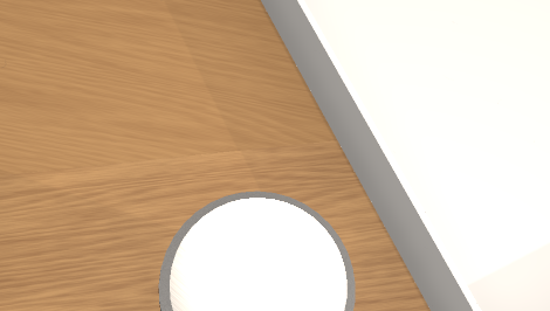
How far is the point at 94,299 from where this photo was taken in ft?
1.240

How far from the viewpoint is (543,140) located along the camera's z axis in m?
0.435

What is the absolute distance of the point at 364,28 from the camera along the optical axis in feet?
1.476

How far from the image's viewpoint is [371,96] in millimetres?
433

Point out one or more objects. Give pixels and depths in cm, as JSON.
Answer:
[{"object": "can", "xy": [254, 296], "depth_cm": 27.7}, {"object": "tray", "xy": [529, 80], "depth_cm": 44.9}]

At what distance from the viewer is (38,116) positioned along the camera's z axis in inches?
16.16

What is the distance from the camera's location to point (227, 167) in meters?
0.411

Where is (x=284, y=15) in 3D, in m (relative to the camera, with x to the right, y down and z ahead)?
(0.006, -0.080, 0.424)

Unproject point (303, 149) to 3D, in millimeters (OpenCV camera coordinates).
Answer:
(16, -4, 420)

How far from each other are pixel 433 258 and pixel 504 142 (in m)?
0.106

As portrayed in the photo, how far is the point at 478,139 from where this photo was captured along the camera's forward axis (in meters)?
0.431

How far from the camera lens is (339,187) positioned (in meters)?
0.414
